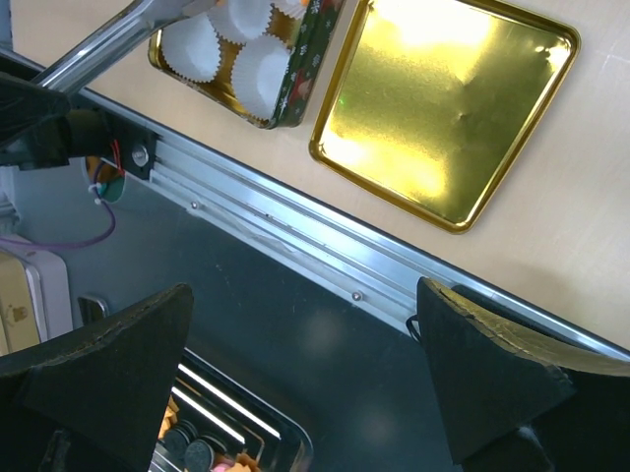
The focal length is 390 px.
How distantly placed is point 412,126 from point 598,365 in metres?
0.31

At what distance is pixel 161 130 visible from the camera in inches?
19.66

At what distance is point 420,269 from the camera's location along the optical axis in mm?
382

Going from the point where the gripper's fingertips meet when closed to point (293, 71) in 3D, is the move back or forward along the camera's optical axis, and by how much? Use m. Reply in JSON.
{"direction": "forward", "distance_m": 0.187}

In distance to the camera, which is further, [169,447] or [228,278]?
[169,447]

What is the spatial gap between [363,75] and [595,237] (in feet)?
0.78

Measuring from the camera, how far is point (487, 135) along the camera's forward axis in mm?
319

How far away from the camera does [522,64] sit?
29.5 cm

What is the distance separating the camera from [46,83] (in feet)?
1.01

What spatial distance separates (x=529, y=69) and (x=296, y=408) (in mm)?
458

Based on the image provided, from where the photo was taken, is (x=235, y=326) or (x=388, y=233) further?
(x=235, y=326)

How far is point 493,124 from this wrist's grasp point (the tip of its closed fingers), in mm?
250

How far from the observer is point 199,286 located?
0.54 meters

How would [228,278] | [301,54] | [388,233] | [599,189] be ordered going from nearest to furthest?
1. [599,189]
2. [301,54]
3. [388,233]
4. [228,278]

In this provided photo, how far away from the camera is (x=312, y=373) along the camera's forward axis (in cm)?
48.3

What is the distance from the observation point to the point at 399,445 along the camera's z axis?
1.470 ft

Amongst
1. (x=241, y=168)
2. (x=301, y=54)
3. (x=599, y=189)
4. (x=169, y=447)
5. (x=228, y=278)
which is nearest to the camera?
(x=599, y=189)

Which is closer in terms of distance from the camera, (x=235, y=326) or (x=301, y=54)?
(x=301, y=54)

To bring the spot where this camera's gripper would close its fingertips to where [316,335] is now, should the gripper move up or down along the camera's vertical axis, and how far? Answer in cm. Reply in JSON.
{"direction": "down", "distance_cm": 9.6}

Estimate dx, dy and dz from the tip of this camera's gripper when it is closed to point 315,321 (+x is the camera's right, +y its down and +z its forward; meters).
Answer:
(0.004, 0.078, 0.311)

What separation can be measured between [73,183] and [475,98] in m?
0.61

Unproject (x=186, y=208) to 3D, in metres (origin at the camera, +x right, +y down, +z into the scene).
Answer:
(-0.172, -0.040, 0.514)

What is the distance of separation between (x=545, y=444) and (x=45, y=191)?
798mm

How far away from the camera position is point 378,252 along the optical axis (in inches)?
15.68

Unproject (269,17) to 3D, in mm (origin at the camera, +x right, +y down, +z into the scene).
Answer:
(-44, -203, 353)

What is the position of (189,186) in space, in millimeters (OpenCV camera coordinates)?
(-164, -68, 500)

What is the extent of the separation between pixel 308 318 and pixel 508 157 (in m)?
0.28
